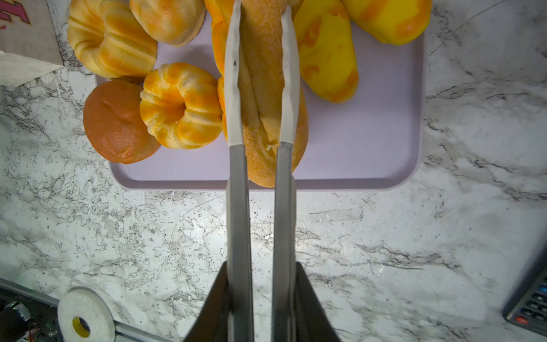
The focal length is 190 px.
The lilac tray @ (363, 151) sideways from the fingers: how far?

10.6 centimetres right

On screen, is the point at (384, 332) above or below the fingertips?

Below

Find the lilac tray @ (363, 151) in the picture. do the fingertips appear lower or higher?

Lower

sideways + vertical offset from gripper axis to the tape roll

30.8 centimetres left / 29.1 centimetres down

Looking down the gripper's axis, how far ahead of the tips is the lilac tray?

About 12.3 centimetres

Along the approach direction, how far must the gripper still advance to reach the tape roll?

About 12.2 centimetres

